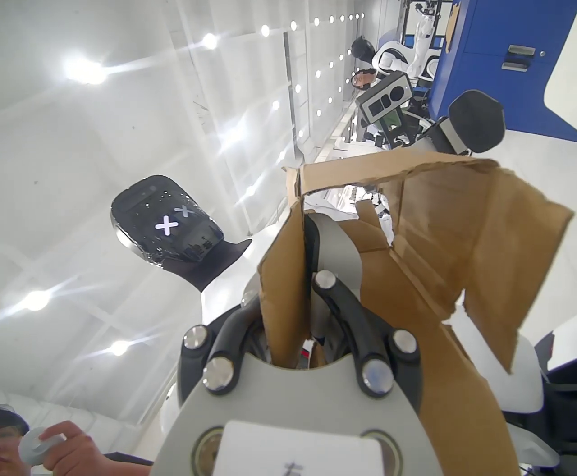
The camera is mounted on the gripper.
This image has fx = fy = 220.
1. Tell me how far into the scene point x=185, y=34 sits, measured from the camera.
Around 3119 mm
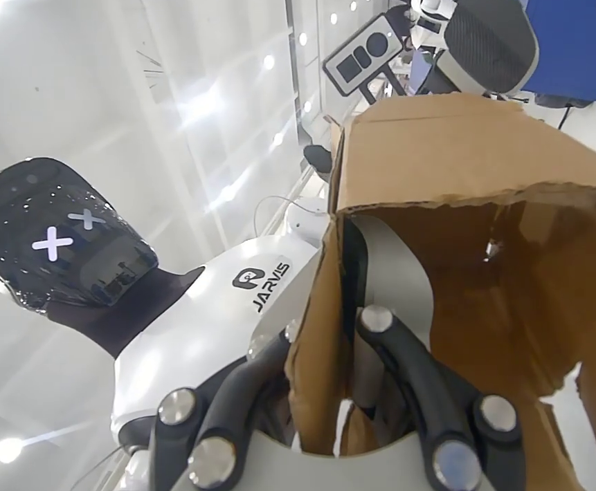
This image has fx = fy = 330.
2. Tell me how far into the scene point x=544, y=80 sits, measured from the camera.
Around 1042 mm
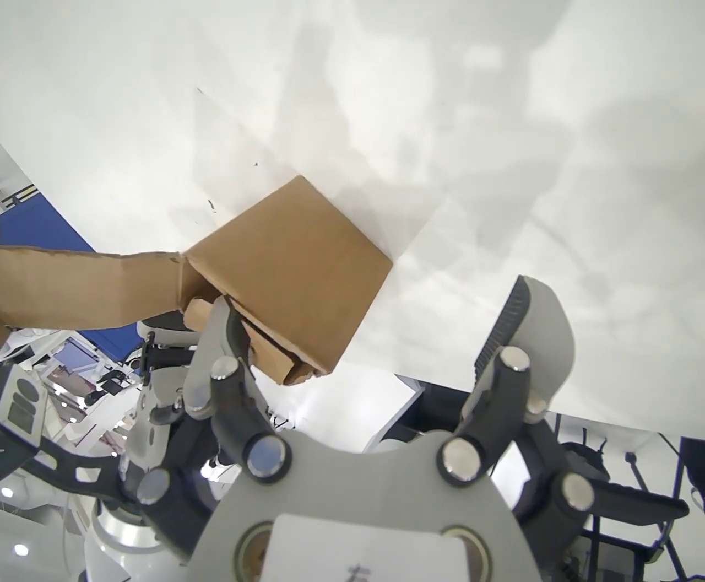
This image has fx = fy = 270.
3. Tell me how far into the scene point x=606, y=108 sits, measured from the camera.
Around 80 mm
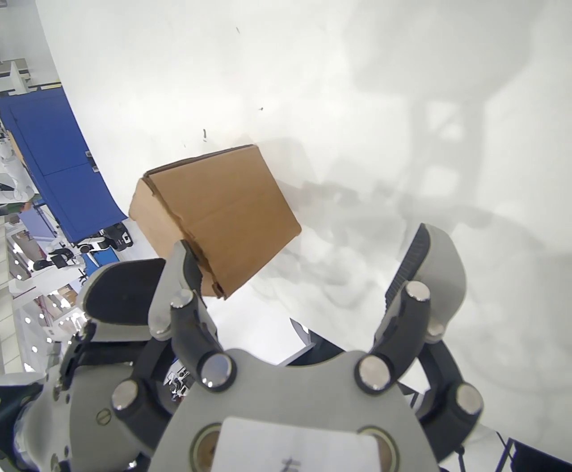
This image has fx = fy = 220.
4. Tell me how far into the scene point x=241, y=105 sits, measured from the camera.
Around 150 mm
